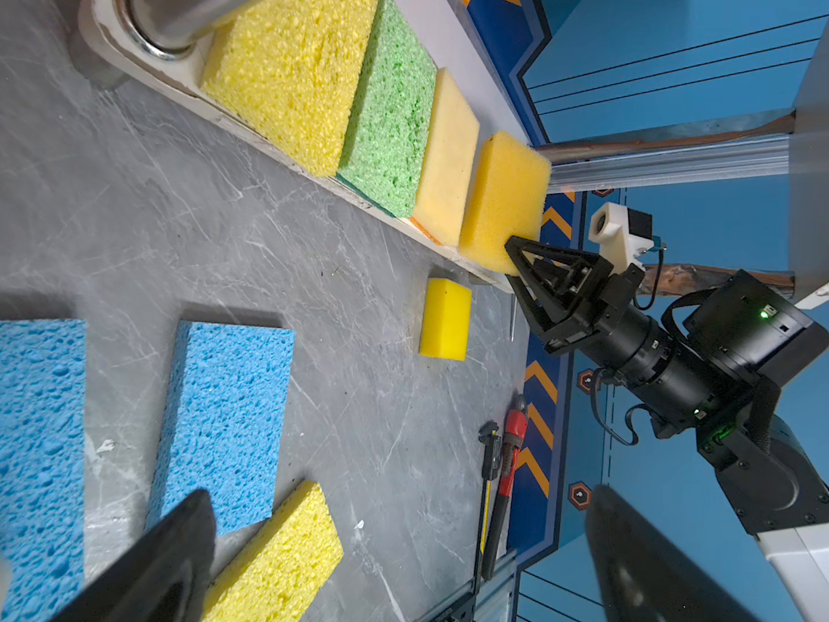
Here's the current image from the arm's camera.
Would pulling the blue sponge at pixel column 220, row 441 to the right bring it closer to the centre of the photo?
yes
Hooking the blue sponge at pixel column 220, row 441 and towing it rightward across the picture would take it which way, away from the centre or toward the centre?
toward the centre
